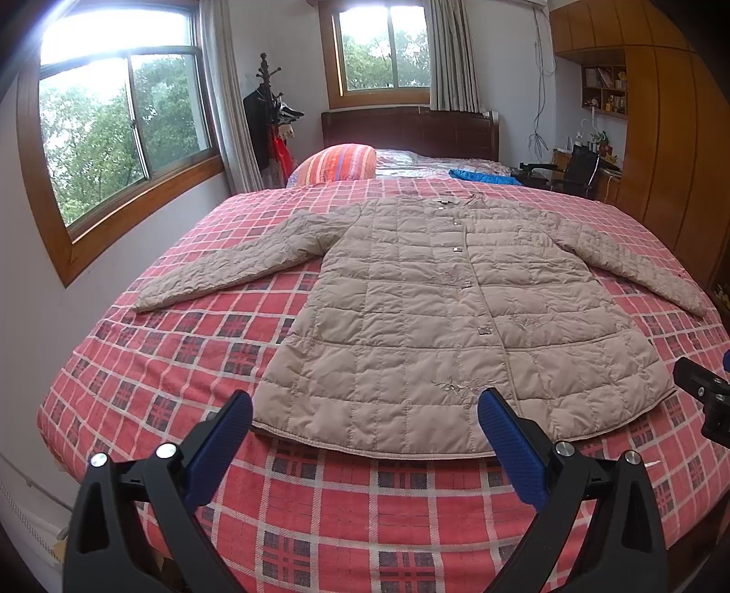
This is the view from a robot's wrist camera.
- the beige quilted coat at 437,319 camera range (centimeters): 29.7
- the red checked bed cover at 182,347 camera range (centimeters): 30.9
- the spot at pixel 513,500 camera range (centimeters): 15.1
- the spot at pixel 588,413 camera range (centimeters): 18.4
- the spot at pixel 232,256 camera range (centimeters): 47.2
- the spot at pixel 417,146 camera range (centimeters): 229.3
